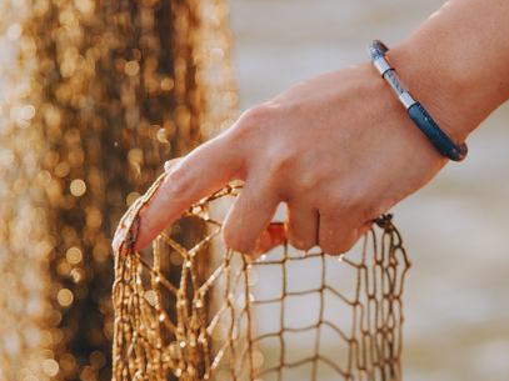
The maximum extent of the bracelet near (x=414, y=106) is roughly 7.0 centimetres.
